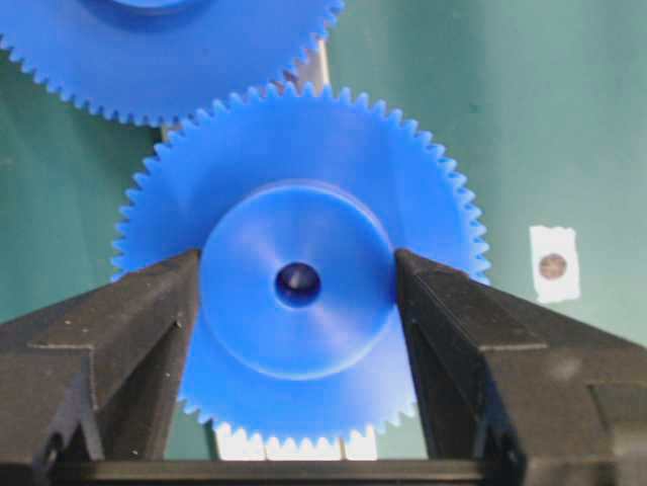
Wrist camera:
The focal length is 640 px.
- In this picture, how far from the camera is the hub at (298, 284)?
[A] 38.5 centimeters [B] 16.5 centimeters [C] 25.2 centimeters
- B
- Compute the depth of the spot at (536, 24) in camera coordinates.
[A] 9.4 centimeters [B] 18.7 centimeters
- B
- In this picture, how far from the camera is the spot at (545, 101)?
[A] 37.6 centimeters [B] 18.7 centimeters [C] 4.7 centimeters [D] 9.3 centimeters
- B
